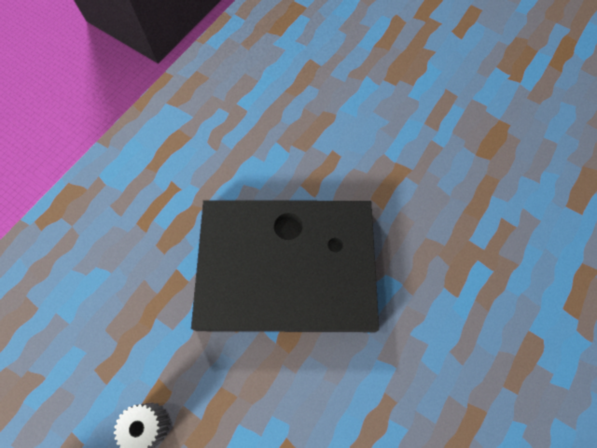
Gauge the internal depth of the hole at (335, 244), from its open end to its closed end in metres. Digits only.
0.006

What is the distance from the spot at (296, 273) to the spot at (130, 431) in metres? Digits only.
0.131

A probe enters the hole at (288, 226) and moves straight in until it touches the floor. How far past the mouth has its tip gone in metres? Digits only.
0.010

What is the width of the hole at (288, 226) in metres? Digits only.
0.020

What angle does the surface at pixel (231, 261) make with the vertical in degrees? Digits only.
90

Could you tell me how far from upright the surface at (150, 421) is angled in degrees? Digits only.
90

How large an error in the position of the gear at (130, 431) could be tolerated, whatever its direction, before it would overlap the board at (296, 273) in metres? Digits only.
0.048

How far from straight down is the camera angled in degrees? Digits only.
21

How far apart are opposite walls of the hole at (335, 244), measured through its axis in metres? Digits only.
0.010

